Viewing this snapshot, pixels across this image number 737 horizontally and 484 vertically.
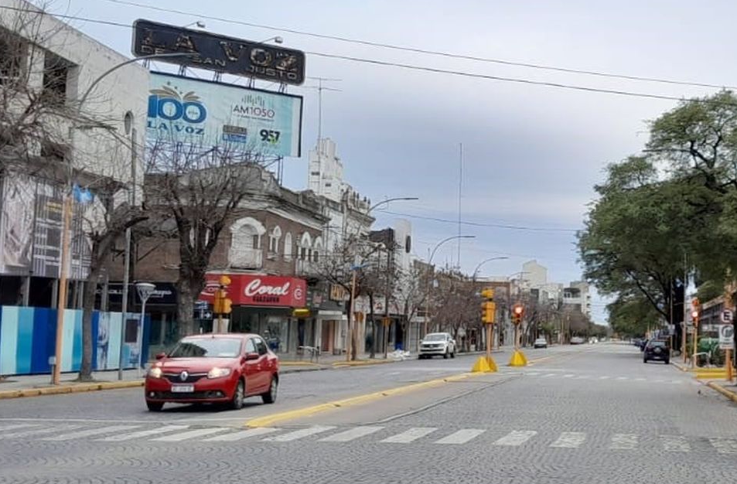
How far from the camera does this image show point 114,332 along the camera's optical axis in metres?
40.8

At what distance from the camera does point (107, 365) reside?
40.7 m

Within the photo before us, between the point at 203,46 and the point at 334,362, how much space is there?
756 inches

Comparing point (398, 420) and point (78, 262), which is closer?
point (398, 420)

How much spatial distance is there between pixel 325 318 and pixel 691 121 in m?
46.2

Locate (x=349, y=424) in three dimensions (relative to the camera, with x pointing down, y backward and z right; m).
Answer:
(3.30, -19.62, -0.34)

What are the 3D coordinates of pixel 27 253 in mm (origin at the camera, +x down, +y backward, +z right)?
(356, -35451, -10973)

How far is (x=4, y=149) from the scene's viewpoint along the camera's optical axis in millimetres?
25336

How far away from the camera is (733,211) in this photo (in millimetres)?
28334

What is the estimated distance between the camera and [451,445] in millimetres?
16437

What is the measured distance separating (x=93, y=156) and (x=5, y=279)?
5.72 m

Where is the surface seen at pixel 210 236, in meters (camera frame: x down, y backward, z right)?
(-0.21, -39.62, -5.72)

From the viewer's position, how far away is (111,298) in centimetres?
5444

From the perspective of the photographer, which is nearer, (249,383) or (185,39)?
(249,383)

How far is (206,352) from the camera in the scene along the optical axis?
23.1m

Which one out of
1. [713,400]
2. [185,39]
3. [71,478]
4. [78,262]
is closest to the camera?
[71,478]

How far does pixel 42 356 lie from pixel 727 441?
80.2 feet

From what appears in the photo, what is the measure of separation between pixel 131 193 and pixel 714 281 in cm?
1852

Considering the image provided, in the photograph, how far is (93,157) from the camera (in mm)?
40811

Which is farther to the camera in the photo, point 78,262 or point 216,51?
point 216,51

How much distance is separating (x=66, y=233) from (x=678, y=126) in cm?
1717

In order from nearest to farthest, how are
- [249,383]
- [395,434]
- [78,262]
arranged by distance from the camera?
[395,434] → [249,383] → [78,262]

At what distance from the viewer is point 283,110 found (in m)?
61.6
